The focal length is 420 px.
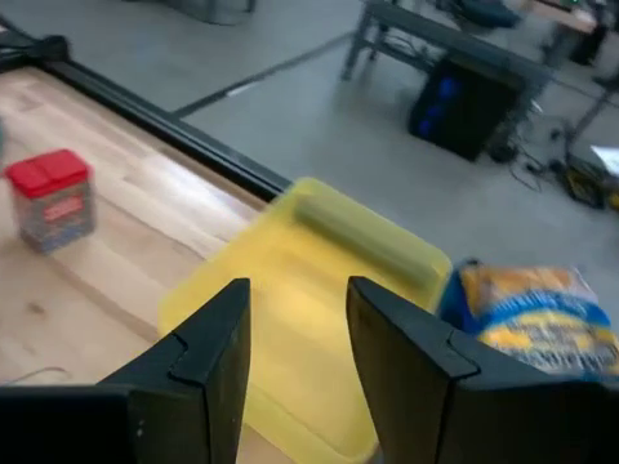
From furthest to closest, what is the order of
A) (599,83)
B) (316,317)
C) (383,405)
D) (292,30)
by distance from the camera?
(599,83) > (292,30) > (316,317) > (383,405)

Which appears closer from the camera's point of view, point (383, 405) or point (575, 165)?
point (383, 405)

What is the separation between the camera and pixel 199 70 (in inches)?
103.03

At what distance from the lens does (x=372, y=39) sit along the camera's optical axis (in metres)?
3.424

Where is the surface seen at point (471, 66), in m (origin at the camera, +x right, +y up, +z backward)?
(0.946, 0.978, -2.563)

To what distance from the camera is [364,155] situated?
8.003 feet

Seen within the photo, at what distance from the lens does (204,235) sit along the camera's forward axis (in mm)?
466

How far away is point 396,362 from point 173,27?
341.8 centimetres

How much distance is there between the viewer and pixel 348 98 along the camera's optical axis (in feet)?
9.601

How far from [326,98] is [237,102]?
26.07 inches

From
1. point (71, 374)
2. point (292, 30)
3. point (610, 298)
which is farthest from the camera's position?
point (292, 30)

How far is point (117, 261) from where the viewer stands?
0.407m

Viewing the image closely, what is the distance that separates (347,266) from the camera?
1.628 feet

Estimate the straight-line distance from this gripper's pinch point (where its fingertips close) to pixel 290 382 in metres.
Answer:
0.288

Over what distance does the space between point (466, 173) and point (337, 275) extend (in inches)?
92.44

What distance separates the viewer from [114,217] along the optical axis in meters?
0.445

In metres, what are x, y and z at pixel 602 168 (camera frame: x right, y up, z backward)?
(1.925, 0.422, -2.948)

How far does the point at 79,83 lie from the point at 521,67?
2718 millimetres

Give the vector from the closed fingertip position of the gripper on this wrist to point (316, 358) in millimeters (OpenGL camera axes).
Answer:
(6, -101, -288)

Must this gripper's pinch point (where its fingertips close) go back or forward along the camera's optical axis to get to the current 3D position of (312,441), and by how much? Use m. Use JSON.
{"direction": "forward", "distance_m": 0.174}

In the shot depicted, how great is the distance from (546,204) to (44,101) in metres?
2.693

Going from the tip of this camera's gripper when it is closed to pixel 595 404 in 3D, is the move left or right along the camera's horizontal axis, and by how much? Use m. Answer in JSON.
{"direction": "right", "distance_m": 0.027}

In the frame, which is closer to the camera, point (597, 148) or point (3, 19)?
point (3, 19)

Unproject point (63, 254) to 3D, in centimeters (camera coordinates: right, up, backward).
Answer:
(-24.3, -2.2, -39.2)

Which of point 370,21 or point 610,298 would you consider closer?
point 610,298

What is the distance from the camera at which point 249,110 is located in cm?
243.9

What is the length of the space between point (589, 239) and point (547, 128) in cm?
133.1
